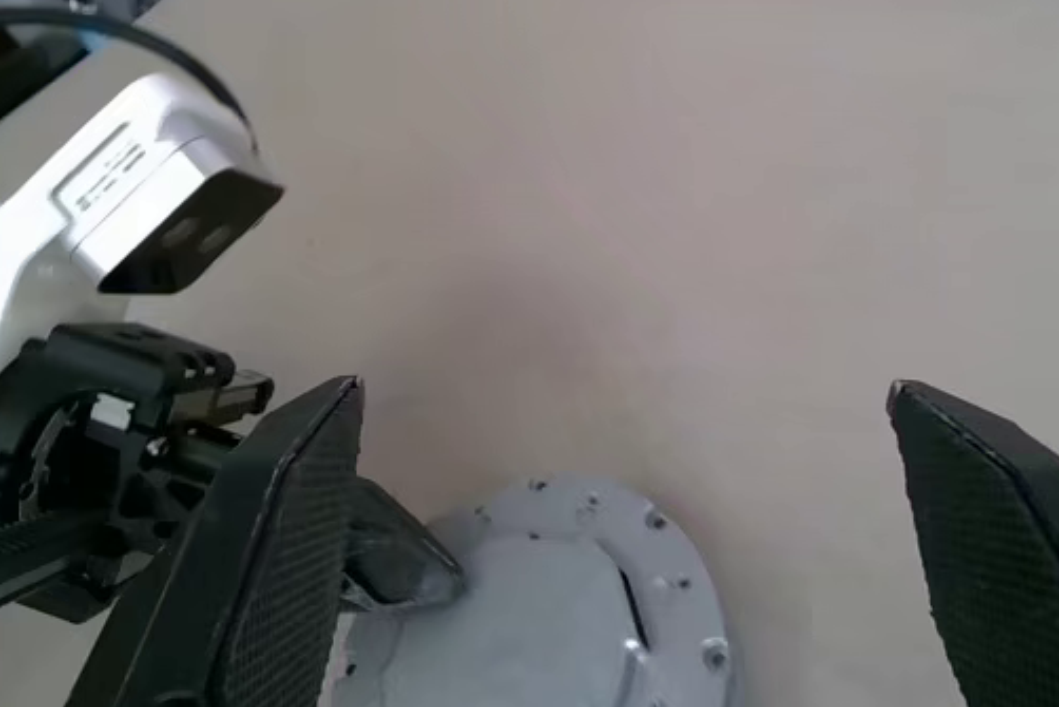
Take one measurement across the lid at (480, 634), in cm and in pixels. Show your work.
Real size ~ 8.7 cm
Endpoints: (347, 634), (728, 634)
Size in the image = 728 - 347 = 381 px
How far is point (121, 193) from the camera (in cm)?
17.8
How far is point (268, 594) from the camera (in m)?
0.07
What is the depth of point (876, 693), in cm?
17.5
